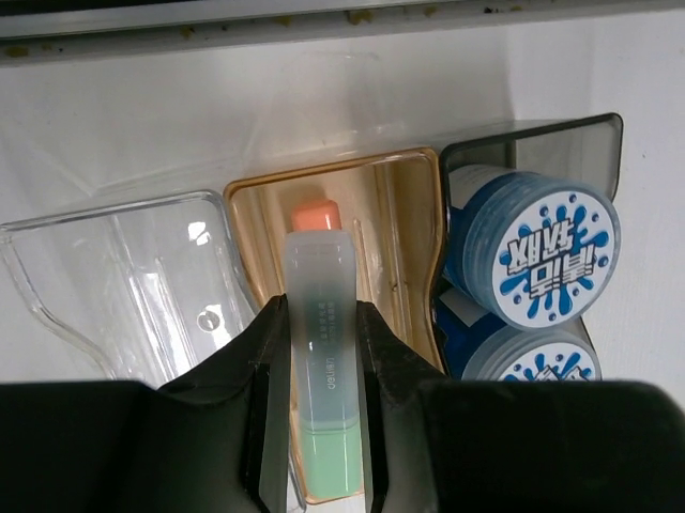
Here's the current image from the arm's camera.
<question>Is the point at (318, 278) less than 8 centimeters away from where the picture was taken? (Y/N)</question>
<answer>N</answer>
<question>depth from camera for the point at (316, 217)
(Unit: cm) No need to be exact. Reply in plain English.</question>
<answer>Its depth is about 20 centimeters.</answer>
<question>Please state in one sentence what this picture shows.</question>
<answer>The picture shows a dark two-fingered gripper at a translucent object with a pale green end, above a row of clear and tinted plastic containers on a white surface.</answer>
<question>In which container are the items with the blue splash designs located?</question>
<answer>In the grey transparent container.</answer>
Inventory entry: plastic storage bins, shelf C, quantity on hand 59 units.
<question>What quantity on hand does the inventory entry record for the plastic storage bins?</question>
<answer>The entry records a quantity of 59 units on hand.</answer>
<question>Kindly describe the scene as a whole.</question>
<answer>Three see-through plastic containers, one colourless, one amber and one grey, stand side by side on a white surface. A dark gripper reaches in from the bottom edge, with a translucent and pale green object between its fingers and an orange item visible just beyond it. The grey container holds two blue-and-white cylindrical items with splash designs and Korean lettering on their round ends.</answer>
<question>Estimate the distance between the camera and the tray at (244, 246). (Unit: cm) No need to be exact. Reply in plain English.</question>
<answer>22 centimeters.</answer>
